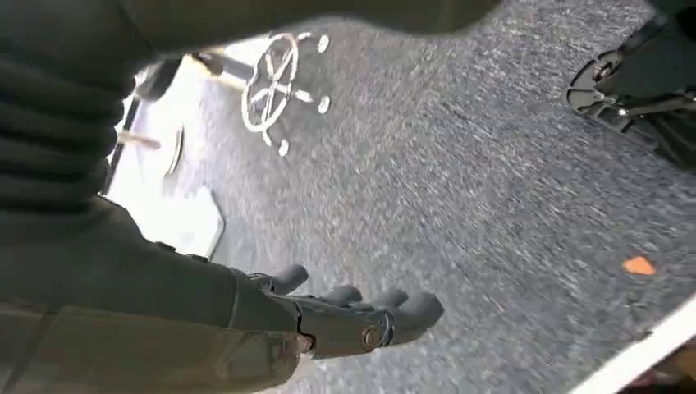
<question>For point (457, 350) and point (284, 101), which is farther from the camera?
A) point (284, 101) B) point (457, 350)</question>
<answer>A</answer>
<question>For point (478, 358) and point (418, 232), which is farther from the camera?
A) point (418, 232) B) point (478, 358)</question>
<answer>A</answer>
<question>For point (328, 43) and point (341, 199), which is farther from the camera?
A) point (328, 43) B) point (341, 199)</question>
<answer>A</answer>
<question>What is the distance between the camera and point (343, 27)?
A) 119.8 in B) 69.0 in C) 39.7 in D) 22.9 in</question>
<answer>C</answer>
